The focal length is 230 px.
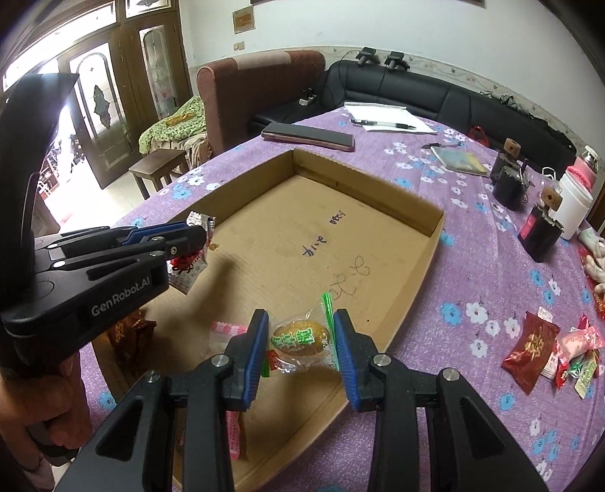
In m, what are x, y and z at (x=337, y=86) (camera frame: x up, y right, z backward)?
(1.108, 0.237, -1.229)

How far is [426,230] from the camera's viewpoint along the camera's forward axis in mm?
220

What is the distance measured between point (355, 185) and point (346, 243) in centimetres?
7.9

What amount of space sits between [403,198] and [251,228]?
0.526 ft

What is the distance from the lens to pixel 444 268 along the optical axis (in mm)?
197

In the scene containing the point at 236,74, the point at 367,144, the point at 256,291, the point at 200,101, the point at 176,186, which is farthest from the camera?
the point at 200,101

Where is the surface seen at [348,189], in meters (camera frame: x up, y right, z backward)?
(0.076, 0.056, -0.262)

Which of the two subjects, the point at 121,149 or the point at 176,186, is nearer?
the point at 176,186

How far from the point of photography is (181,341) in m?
0.157

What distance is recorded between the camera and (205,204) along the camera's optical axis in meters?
0.224

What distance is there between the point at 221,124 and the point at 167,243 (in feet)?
4.156

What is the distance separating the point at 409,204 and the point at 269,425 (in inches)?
9.10

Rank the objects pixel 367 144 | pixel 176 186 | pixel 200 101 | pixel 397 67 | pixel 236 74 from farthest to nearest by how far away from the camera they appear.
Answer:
pixel 200 101 > pixel 397 67 > pixel 236 74 > pixel 367 144 > pixel 176 186

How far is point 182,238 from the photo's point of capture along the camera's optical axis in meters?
0.136

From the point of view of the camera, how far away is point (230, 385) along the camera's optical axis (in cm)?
6.8

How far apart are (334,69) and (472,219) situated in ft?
5.016

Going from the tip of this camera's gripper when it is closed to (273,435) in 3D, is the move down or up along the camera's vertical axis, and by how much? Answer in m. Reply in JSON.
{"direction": "down", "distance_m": 0.079}

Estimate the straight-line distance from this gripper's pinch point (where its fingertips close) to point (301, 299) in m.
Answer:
0.051

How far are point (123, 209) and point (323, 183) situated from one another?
215.6cm

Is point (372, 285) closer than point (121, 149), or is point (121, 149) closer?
point (372, 285)

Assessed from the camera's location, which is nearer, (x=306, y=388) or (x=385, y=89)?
(x=306, y=388)

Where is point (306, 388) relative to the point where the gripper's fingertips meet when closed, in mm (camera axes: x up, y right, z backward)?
(-52, 2, -7)

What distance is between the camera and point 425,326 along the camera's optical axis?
6.40 inches

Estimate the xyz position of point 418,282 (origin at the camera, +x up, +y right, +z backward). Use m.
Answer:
(-0.020, 0.083, -0.149)

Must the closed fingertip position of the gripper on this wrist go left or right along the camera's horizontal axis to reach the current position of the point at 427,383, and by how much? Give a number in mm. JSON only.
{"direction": "right", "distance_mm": 45}

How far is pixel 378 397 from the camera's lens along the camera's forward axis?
0.203ft

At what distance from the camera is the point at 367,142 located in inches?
14.98
